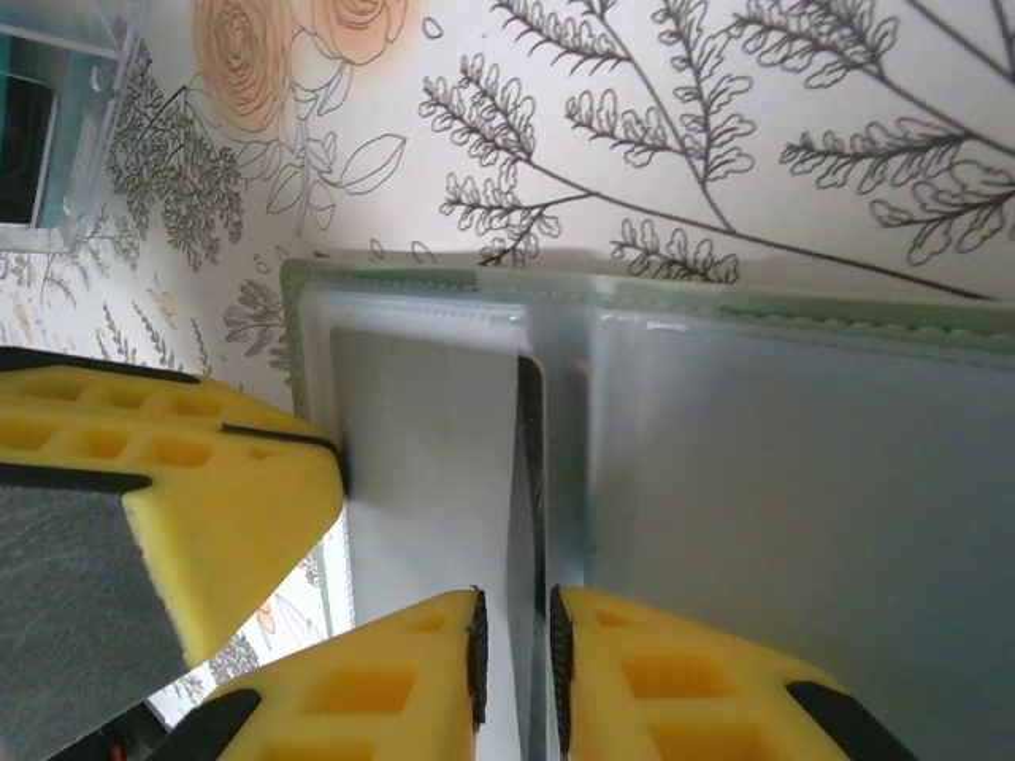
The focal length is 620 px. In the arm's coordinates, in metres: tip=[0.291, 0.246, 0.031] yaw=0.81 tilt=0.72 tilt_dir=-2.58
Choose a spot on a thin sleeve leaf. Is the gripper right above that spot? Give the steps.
Thin sleeve leaf: at (532, 476)
Going straight down, the gripper lands at: (571, 575)
Offset right in the picture: about -0.008 m
Offset up in the picture: about 0.016 m
Picture right, in the arm's axes = (cos(yaw), sin(yaw)) = (cos(0.81), sin(0.81)) = (0.689, 0.724)
Picture up, in the arm's axes = (-sin(yaw), cos(yaw)) = (-0.724, 0.689)
Move = offset right * picture right + offset up * picture up = -0.008 * (0.689, 0.724) + 0.016 * (-0.724, 0.689) = (-0.017, 0.005) m
Target = tip + move = (0.291, 0.246) + (-0.017, 0.005) = (0.274, 0.251) m
Distance to move = sqrt((-0.017)^2 + 0.005^2) = 0.018 m
Lined up (within 0.02 m)? 0.018 < 0.02, so yes
